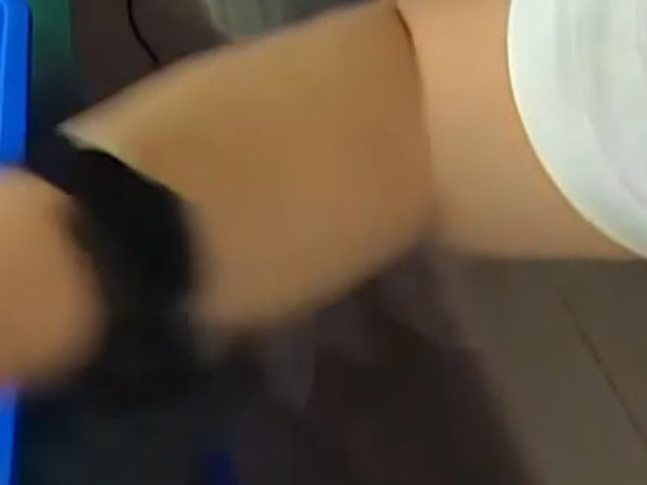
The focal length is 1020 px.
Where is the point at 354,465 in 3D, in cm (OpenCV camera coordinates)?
(2.6, 19.1, 89.2)

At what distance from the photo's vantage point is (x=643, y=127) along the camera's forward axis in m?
0.26

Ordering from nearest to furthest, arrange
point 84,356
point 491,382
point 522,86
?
point 84,356 → point 522,86 → point 491,382

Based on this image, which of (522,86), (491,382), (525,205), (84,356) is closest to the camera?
(84,356)

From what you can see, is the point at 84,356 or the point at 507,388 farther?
the point at 507,388

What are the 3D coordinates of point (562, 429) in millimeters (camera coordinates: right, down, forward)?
(201, 158, 888)

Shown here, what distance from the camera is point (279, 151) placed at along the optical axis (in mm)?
309

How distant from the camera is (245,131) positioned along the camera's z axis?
1.000 ft

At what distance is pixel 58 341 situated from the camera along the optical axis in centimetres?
24.7

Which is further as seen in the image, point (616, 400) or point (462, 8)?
point (616, 400)

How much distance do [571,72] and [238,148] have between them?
0.319 feet

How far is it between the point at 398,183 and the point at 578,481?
65.6 cm

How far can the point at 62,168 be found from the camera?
0.26m

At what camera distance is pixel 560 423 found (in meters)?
0.89

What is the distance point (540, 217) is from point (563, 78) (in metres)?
0.07

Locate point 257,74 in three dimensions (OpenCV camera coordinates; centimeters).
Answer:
(-2.1, -5.3, 32.0)

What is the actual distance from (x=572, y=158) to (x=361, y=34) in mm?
89

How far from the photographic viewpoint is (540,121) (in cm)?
29.1

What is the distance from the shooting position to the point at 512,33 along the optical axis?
300 mm

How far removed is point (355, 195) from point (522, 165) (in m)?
0.06

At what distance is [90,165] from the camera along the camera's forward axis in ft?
0.88

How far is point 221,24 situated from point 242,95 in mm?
703
